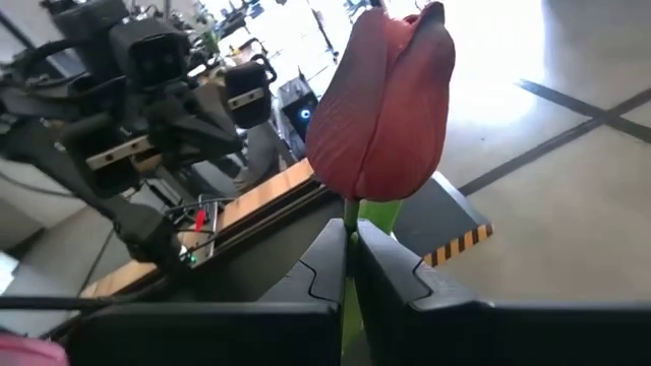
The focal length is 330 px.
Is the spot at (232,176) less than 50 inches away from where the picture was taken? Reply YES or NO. NO
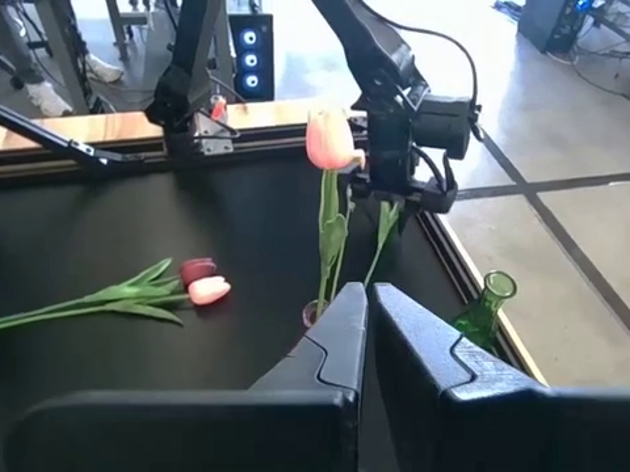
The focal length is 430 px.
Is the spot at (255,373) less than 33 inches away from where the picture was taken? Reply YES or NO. YES
